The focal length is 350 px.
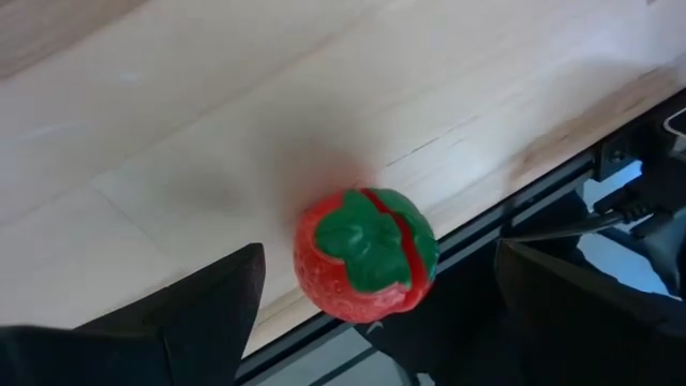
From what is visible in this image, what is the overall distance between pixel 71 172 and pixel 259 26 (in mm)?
62

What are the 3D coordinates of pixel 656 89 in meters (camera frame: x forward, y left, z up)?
(0.157, -0.141, 0.049)

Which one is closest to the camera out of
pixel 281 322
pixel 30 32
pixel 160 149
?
pixel 30 32

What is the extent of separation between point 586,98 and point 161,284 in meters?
0.181

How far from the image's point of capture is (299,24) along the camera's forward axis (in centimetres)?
9.1

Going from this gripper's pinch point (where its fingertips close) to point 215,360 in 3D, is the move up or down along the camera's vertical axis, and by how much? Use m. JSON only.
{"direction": "down", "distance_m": 0.017}

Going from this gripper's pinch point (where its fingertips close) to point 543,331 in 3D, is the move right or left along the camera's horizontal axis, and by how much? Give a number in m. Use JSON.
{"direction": "right", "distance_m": 0.038}

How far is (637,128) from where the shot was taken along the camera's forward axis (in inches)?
6.34

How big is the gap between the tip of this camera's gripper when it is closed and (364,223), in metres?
0.015

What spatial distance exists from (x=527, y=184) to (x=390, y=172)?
3.04 inches

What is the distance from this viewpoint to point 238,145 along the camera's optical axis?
102 mm

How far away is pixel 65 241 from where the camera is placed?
0.100 metres

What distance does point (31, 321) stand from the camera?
10.9cm

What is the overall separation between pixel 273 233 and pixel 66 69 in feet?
0.239

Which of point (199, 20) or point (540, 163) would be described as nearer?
point (199, 20)

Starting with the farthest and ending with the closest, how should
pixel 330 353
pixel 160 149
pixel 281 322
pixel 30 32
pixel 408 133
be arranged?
pixel 330 353
pixel 281 322
pixel 408 133
pixel 160 149
pixel 30 32

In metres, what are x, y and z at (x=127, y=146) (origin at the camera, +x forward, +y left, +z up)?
(0.092, 0.058, 0.013)

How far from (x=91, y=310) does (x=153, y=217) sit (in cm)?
4.3

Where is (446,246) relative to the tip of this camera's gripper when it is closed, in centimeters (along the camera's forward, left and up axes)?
(5.2, -3.6, -0.4)

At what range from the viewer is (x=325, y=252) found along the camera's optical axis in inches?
3.94

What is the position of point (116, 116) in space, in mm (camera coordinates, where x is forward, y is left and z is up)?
(87, 58, 20)

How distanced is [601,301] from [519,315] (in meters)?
0.029

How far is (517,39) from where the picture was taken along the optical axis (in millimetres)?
116

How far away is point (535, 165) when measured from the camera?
155 millimetres

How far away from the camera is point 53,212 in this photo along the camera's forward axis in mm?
94

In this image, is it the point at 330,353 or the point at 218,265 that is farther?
the point at 330,353

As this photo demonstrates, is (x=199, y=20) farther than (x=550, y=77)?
No
